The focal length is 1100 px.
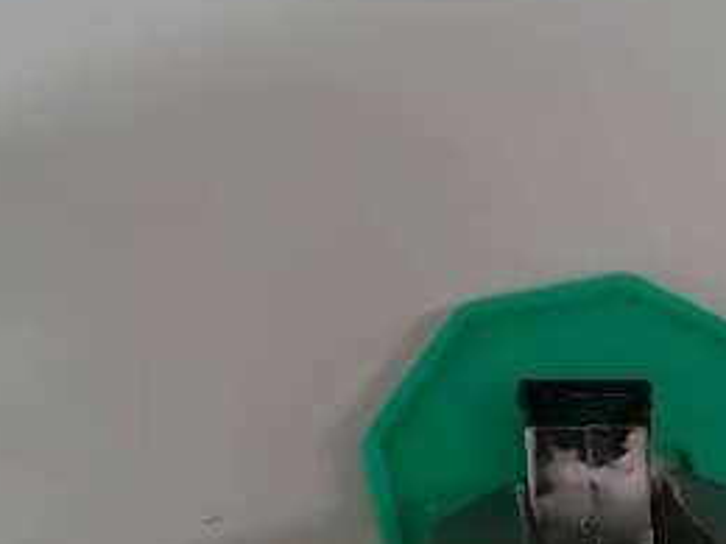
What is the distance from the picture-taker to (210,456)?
0.413ft

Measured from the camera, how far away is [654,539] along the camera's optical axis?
95 mm

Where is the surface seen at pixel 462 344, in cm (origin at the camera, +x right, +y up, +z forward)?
(1.1, -0.8, 12.3)

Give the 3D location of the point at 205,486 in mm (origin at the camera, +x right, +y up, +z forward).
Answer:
(-17, -24, 124)

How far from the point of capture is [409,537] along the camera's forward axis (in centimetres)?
11.1

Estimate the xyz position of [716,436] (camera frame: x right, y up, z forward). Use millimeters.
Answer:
(38, -18, 114)

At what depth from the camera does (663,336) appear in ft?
0.397

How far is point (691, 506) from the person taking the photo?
0.273 ft

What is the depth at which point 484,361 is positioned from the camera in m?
0.122

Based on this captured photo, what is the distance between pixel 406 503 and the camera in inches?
4.46

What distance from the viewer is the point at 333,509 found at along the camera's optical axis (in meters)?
0.119

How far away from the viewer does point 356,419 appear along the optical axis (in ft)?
0.412
